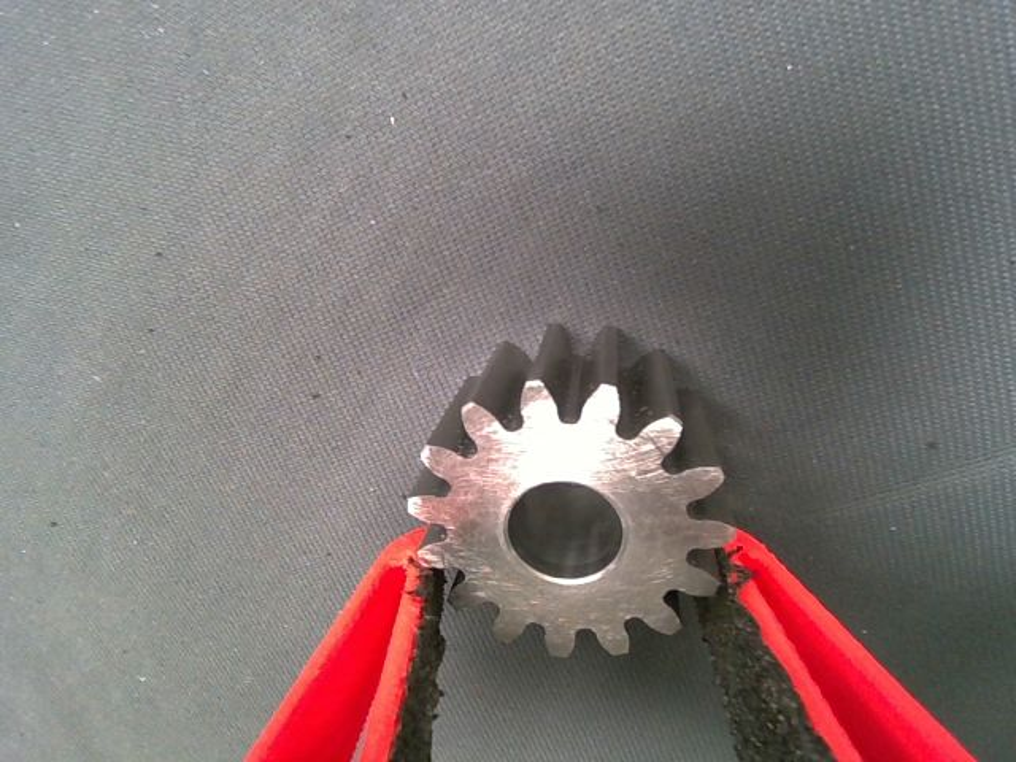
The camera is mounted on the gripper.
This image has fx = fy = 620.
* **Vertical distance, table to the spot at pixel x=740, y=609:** 25 mm.
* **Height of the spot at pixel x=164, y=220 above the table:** 0 mm.
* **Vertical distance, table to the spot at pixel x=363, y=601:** 29 mm.
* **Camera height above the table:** 88 mm.
